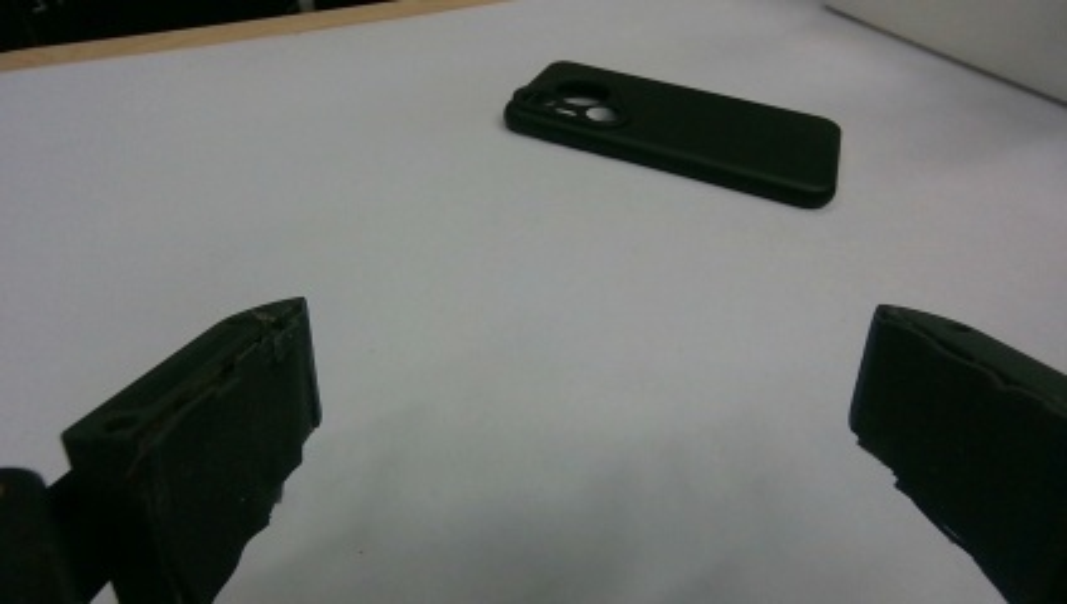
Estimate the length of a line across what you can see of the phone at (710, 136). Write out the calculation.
True size ≈ 16.3 cm
Endpoints: (519, 89), (836, 168)
Apparent size = √((836 − 519)² + (168 − 89)²) = 327 px
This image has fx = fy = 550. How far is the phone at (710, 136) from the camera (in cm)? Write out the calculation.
Depth = focal length × true size / apparent size = 550 × 16.3 / 327 = 27.4 cm
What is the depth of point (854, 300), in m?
0.207
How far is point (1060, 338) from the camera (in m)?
0.198
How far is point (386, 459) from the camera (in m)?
0.156
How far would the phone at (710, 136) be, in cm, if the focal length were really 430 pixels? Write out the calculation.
Depth = focal length × true size / apparent size = 430 × 16.3 / 327 = 21.4 cm
